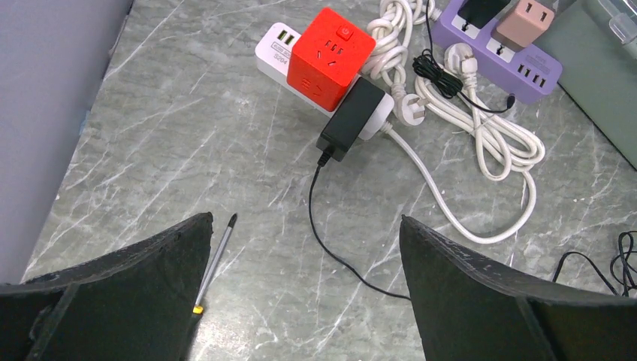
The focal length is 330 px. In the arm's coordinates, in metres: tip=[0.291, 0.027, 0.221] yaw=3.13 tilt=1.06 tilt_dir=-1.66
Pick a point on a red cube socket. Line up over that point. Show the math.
Red cube socket: pixel (330, 59)
Where the gripper would land: (286, 230)
Gap right in the picture ≈ 0.031 m
Gap up in the picture ≈ 0.147 m
Picture right, in the arm's axes = (cos(yaw), sin(yaw)) = (cos(3.13), sin(3.13)) = (-1.000, 0.012)
Picture up, in the arm's axes = (-sin(yaw), cos(yaw)) = (-0.012, -1.000)
Move = gap right * picture right + gap up * picture up = 0.031 * (-1.000, 0.012) + 0.147 * (-0.012, -1.000) = (-0.033, -0.147) m
New position = tip + move = (0.291, 0.027) + (-0.033, -0.147) = (0.258, -0.120) m
Distance to move = sqrt((-0.033)^2 + (-0.147)^2) = 0.151 m
Already lined up (within 0.02 m)? 0.151 >= 0.02, so no
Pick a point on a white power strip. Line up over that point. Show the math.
White power strip: pixel (274, 45)
Where the gripper would land: (286, 230)
Gap right in the picture ≈ -0.019 m
Gap up in the picture ≈ 0.194 m
Picture right, in the arm's axes = (cos(yaw), sin(yaw)) = (cos(3.13), sin(3.13)) = (-1.000, 0.012)
Picture up, in the arm's axes = (-sin(yaw), cos(yaw)) = (-0.012, -1.000)
Move = gap right * picture right + gap up * picture up = -0.019 * (-1.000, 0.012) + 0.194 * (-0.012, -1.000) = (0.017, -0.194) m
New position = tip + move = (0.291, 0.027) + (0.017, -0.194) = (0.308, -0.167) m
Distance to move = sqrt(0.017^2 + (-0.194)^2) = 0.195 m
Already lined up (within 0.02 m)? 0.195 >= 0.02, so no
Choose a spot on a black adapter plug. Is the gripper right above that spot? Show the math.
Black adapter plug: pixel (351, 119)
Where the gripper would land: (286, 230)
Gap right in the picture ≈ 0.054 m
Gap up in the picture ≈ 0.101 m
Picture right, in the arm's axes = (cos(yaw), sin(yaw)) = (cos(3.13), sin(3.13)) = (-1.000, 0.012)
Picture up, in the arm's axes = (-sin(yaw), cos(yaw)) = (-0.012, -1.000)
Move = gap right * picture right + gap up * picture up = 0.054 * (-1.000, 0.012) + 0.101 * (-0.012, -1.000) = (-0.055, -0.100) m
New position = tip + move = (0.291, 0.027) + (-0.055, -0.100) = (0.236, -0.073) m
Distance to move = sqrt((-0.055)^2 + (-0.100)^2) = 0.114 m
Lined up (within 0.02 m)? 0.114 >= 0.02, so no
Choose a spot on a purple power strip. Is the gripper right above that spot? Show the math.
Purple power strip: pixel (499, 56)
Where the gripper would land: (286, 230)
Gap right in the picture ≈ 0.242 m
Gap up in the picture ≈ 0.203 m
Picture right, in the arm's axes = (cos(yaw), sin(yaw)) = (cos(3.13), sin(3.13)) = (-1.000, 0.012)
Picture up, in the arm's axes = (-sin(yaw), cos(yaw)) = (-0.012, -1.000)
Move = gap right * picture right + gap up * picture up = 0.242 * (-1.000, 0.012) + 0.203 * (-0.012, -1.000) = (-0.244, -0.200) m
New position = tip + move = (0.291, 0.027) + (-0.244, -0.200) = (0.047, -0.173) m
Distance to move = sqrt((-0.244)^2 + (-0.200)^2) = 0.315 m
Lined up (within 0.02 m)? 0.315 >= 0.02, so no
